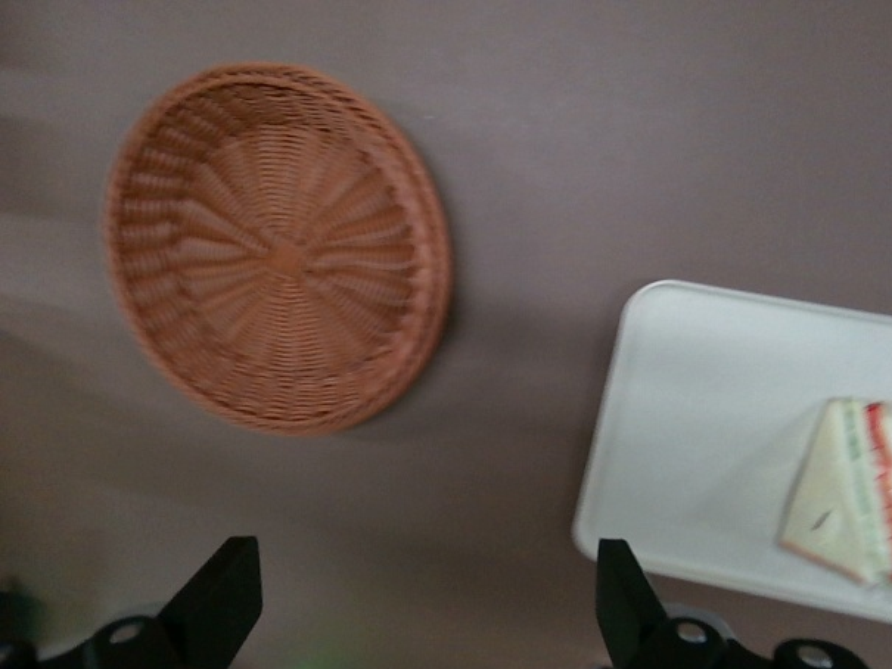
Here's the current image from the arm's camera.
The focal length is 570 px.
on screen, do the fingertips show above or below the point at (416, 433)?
below
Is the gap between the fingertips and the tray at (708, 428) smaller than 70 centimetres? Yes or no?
yes
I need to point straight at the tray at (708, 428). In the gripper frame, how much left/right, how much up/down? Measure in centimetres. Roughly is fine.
right by 21 centimetres; down by 6 centimetres
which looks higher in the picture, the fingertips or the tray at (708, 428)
the tray at (708, 428)
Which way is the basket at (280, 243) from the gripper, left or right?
left
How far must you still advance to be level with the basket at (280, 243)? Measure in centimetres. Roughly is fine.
35 centimetres
